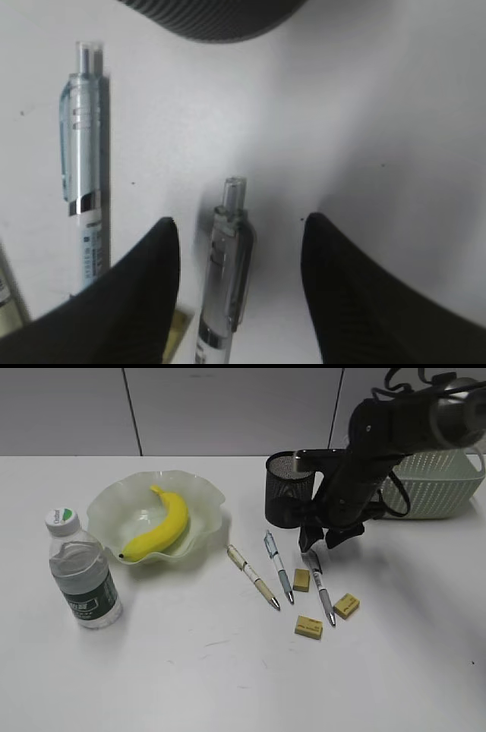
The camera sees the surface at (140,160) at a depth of 5.1 in.
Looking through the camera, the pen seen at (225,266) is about 5.0 in away.
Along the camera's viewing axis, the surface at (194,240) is 5.3 in out.
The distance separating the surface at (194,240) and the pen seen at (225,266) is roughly 0.6 in.
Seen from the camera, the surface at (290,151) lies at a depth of 4.9 in.
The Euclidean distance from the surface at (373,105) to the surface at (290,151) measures 1.2 in.
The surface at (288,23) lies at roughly 4.7 in from the camera.
